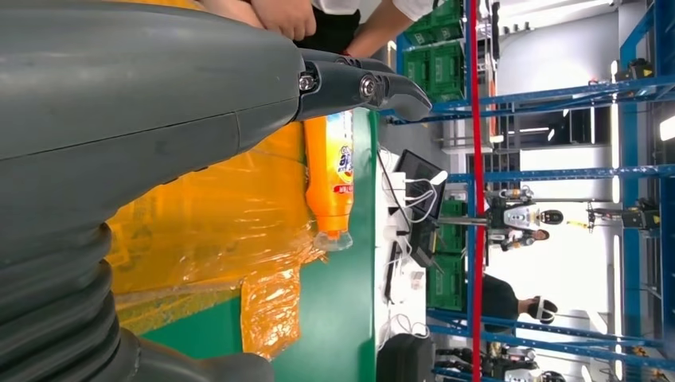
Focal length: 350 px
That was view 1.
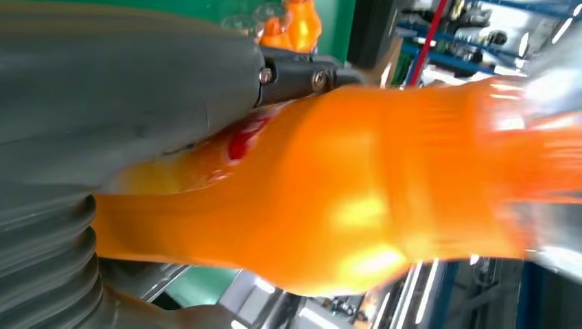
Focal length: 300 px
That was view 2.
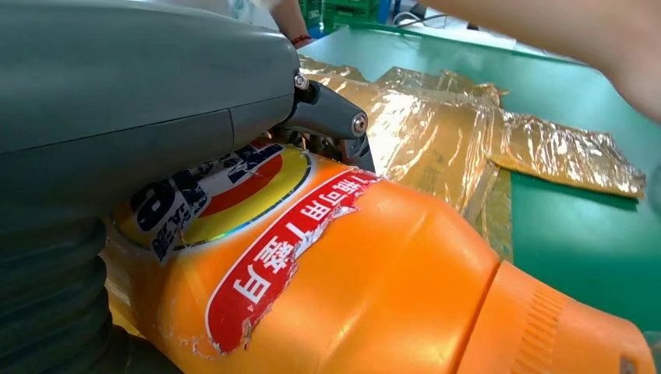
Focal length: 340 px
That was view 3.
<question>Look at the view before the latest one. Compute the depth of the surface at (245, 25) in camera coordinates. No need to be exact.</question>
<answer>About 42 cm.</answer>
